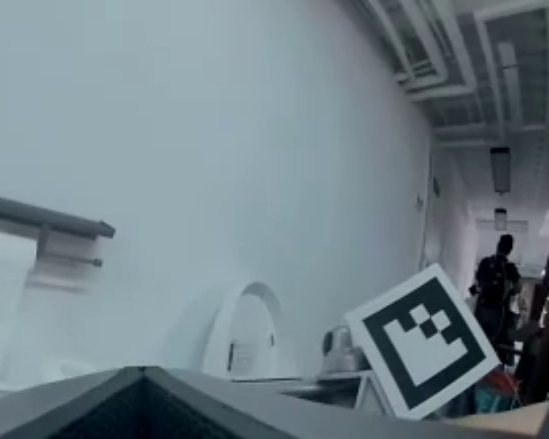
Work out how far point (276, 174) is from the camera's viewpoint. Report lengths in cm. Digits only.
111.3
Would you say point (80, 332) is behind point (45, 100), depth-wise, from the camera's view? Write 1 for yes and 0 for no.
1
camera to point (9, 177) longer than camera to point (120, 185)? Write 1 for yes and 0 for no.
0
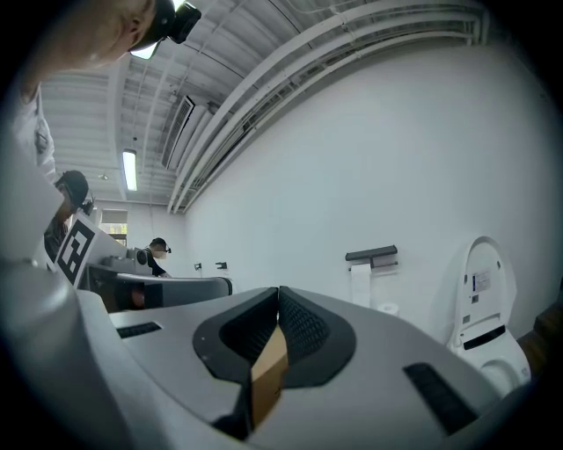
Work out how far point (367, 120) is from the camera's viewpoint. Report lengths in cm. Digits only.
69.1
Would you say point (347, 173) is behind point (253, 282), depth-wise, from the camera's view? Write 1 for yes and 0 for no.
0
camera to point (201, 262) longer than camera to point (296, 168)? Write 1 for yes and 0 for no.
1
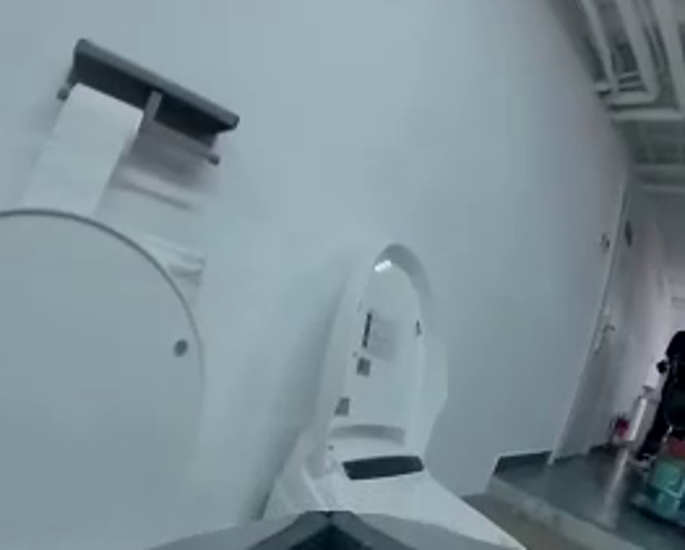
Work out how far point (79, 426) is from the camera's viewpoint. Report lengths in cm. Digits only.
34.2
Would you say point (506, 332) is behind point (587, 420), depth-wise, from the camera's view? Write 1 for yes and 0 for no.
0
camera to point (571, 43) longer than camera to point (444, 131)? Write 1 for yes and 0 for no.
1
